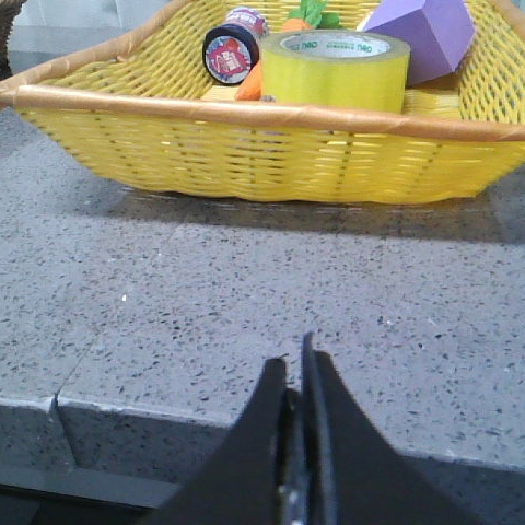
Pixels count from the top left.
- Is it true that the purple block located at <429, 31> is anywhere but the right half of the image?
= no
- In which direction, right or left, would the purple block located at <429, 31> travel across the frame if it were brought toward the middle?
= left
